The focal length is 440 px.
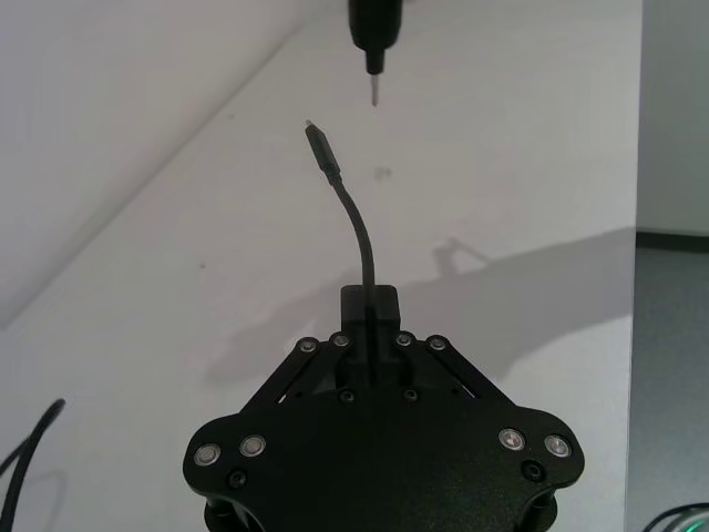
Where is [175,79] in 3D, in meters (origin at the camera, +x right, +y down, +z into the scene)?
(-0.234, -0.249, 0.570)

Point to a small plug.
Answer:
(321, 149)

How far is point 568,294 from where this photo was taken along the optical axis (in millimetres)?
286

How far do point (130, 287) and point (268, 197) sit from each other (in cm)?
15.8

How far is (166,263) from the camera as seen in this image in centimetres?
41.7

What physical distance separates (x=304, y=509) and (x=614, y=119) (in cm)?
43.3

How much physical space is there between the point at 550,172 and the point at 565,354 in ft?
0.575

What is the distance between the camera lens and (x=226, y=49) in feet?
2.104

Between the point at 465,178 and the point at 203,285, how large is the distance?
0.826ft

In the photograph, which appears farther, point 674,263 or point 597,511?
point 674,263

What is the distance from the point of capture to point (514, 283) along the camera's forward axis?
0.303 metres

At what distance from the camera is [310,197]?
43.2 cm

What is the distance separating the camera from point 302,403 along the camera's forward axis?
0.390 ft

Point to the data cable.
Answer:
[361, 236]

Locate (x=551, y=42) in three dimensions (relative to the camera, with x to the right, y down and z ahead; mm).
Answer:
(238, -271, 519)

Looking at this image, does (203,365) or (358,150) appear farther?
(358,150)

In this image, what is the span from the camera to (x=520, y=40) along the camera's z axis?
0.541 metres

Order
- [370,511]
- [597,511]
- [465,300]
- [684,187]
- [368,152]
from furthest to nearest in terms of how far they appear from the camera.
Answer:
1. [684,187]
2. [368,152]
3. [465,300]
4. [597,511]
5. [370,511]

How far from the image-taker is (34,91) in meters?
0.419
